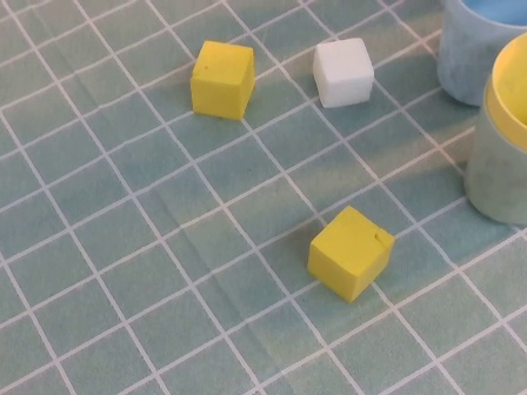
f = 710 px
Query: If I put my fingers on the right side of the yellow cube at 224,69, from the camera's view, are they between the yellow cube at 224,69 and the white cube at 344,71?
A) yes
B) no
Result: A
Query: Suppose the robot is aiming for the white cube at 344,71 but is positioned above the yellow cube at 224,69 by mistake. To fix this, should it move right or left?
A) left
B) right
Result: B
